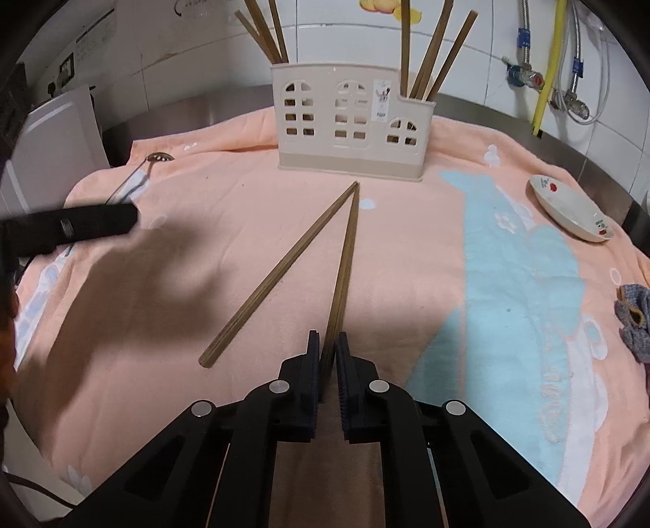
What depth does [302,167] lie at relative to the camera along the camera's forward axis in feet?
0.99

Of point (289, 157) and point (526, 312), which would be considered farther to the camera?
point (289, 157)

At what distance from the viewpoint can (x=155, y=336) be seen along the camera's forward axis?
0.14 m

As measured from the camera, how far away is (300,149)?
0.28m

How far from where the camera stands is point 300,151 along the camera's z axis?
287 millimetres

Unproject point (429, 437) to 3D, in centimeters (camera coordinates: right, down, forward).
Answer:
(3.4, 5.2, 6.3)

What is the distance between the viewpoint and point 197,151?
34.5 centimetres

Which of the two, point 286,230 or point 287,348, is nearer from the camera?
point 287,348

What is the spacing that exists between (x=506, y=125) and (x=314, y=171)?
1.195ft

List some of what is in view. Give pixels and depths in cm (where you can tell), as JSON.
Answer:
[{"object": "grey-blue cloth", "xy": [636, 321]}, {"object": "cream utensil holder", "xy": [352, 126], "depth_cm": 24.8}, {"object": "peach towel", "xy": [406, 244], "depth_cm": 20.2}, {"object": "white board", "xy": [53, 138]}, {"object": "small white dish", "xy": [569, 207]}]

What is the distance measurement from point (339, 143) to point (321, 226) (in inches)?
5.06

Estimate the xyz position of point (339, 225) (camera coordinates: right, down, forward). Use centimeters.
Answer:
(1.3, -4.5, 21.8)

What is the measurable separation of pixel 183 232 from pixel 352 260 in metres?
0.16

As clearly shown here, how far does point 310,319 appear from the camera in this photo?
0.15m

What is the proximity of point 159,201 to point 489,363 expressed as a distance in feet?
1.24

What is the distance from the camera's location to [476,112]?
0.975 ft

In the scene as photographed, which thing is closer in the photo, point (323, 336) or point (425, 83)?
point (323, 336)

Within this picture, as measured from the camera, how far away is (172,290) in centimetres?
16.6
